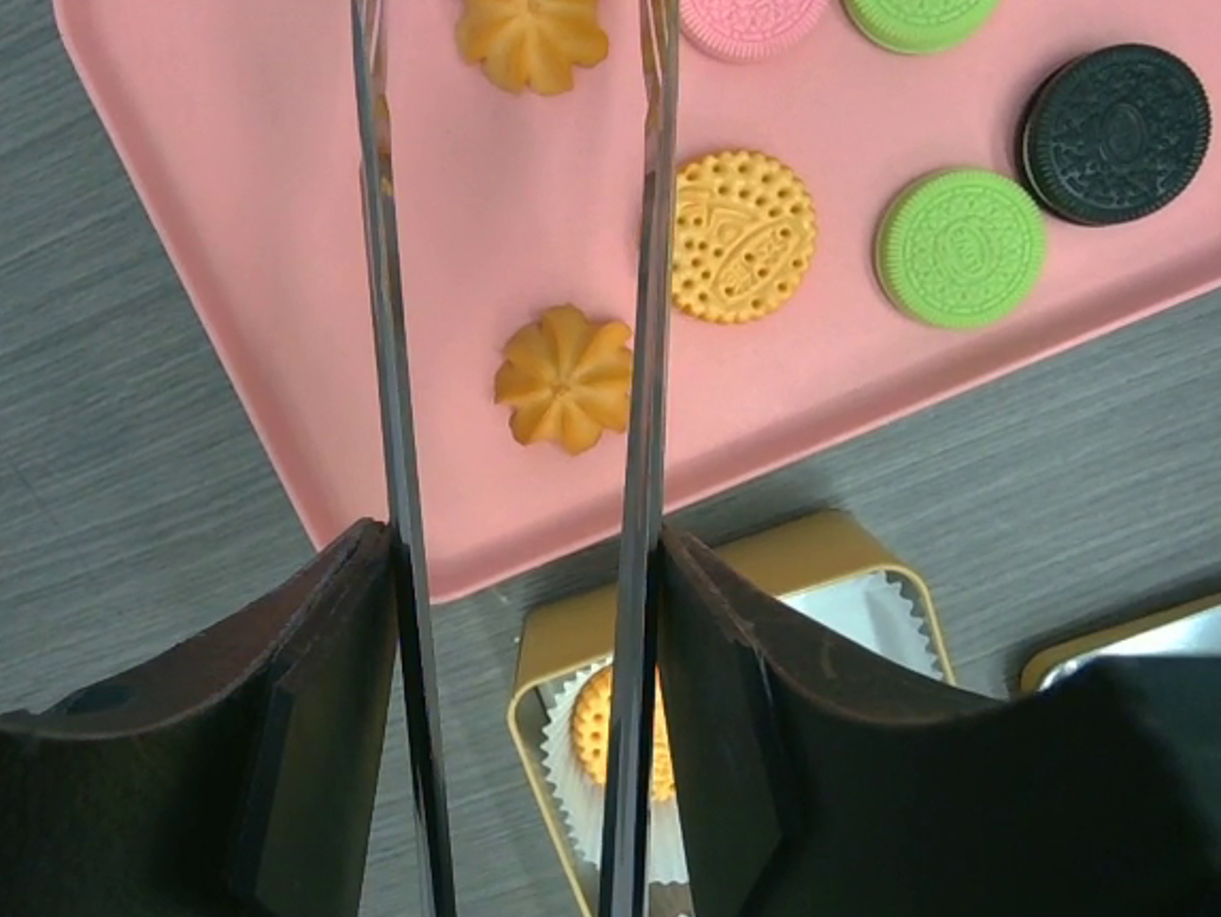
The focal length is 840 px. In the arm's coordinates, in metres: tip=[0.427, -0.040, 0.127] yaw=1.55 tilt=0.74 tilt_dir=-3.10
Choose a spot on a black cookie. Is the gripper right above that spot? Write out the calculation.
Black cookie: at (1119, 120)
Going straight down, the gripper lands at: (546, 449)
Gap right in the picture ≈ 0.153 m
Gap up in the picture ≈ 0.092 m
Picture right, in the arm's axes = (cos(yaw), sin(yaw)) = (cos(1.55), sin(1.55)) = (0.021, 1.000)
Picture up, in the arm's axes = (-sin(yaw), cos(yaw)) = (-1.000, 0.021)
Move = gap right × picture right + gap up × picture up = 0.153 × (0.021, 1.000) + 0.092 × (-1.000, 0.021) = (-0.089, 0.155) m
Goal = tip + move = (0.427, -0.040) + (-0.089, 0.155) = (0.338, 0.115) m
Length of the move = √((-0.089)² + 0.155²) = 0.179 m
Lined up (within 0.02 m)? 0.179 ≥ 0.02, so no
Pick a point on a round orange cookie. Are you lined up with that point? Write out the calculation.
Round orange cookie: at (745, 230)
Going straight down, the gripper lands at: (546, 449)
Gap right in the picture ≈ 0.056 m
Gap up in the picture ≈ 0.063 m
Picture right, in the arm's axes = (cos(yaw), sin(yaw)) = (cos(1.55), sin(1.55)) = (0.021, 1.000)
Picture up, in the arm's axes = (-sin(yaw), cos(yaw)) = (-1.000, 0.021)
Move = gap right × picture right + gap up × picture up = 0.056 × (0.021, 1.000) + 0.063 × (-1.000, 0.021) = (-0.062, 0.057) m
Goal = tip + move = (0.427, -0.040) + (-0.062, 0.057) = (0.365, 0.017) m
Length of the move = √((-0.062)² + 0.057²) = 0.084 m
Lined up (within 0.02 m)? 0.084 ≥ 0.02, so no
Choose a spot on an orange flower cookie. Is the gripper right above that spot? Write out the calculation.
Orange flower cookie: at (528, 24)
Going straight down, the gripper lands at: (546, 449)
Gap right in the picture ≈ -0.004 m
Gap up in the picture ≈ 0.117 m
Picture right, in the arm's axes = (cos(yaw), sin(yaw)) = (cos(1.55), sin(1.55)) = (0.021, 1.000)
Picture up, in the arm's axes = (-sin(yaw), cos(yaw)) = (-1.000, 0.021)
Move = gap right × picture right + gap up × picture up = -0.004 × (0.021, 1.000) + 0.117 × (-1.000, 0.021) = (-0.117, -0.002) m
Goal = tip + move = (0.427, -0.040) + (-0.117, -0.002) = (0.310, -0.042) m
Length of the move = √((-0.117)² + (-0.002)²) = 0.117 m
Lined up (within 0.02 m)? 0.117 ≥ 0.02, so no
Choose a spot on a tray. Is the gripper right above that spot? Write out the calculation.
Tray: at (207, 41)
Going straight down, the gripper lands at: (546, 449)
Gap right in the picture ≈ -0.096 m
Gap up in the picture ≈ 0.117 m
Picture right, in the arm's axes = (cos(yaw), sin(yaw)) = (cos(1.55), sin(1.55)) = (0.021, 1.000)
Picture up, in the arm's axes = (-sin(yaw), cos(yaw)) = (-1.000, 0.021)
Move = gap right × picture right + gap up × picture up = -0.096 × (0.021, 1.000) + 0.117 × (-1.000, 0.021) = (-0.119, -0.094) m
Goal = tip + move = (0.427, -0.040) + (-0.119, -0.094) = (0.308, -0.134) m
Length of the move = √((-0.119)² + (-0.094)²) = 0.152 m
Lined up (within 0.02 m)? 0.152 ≥ 0.02, so no
